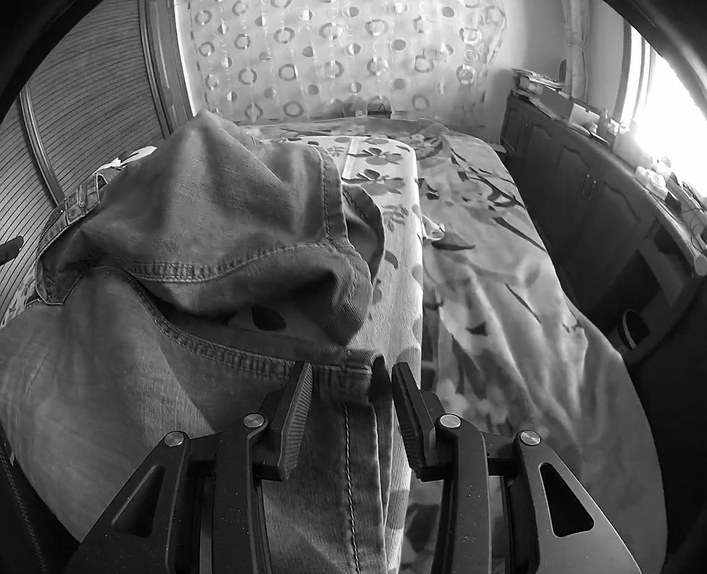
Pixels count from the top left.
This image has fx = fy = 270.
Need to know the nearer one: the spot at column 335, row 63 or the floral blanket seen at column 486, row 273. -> the floral blanket seen at column 486, row 273
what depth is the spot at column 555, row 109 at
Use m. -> 0.95 meters
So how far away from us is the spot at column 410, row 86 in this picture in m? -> 1.47 meters
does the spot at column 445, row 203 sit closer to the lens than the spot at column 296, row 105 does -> yes
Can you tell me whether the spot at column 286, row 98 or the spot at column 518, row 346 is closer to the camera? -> the spot at column 518, row 346
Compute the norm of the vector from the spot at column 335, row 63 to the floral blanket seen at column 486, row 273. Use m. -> 1.81 meters
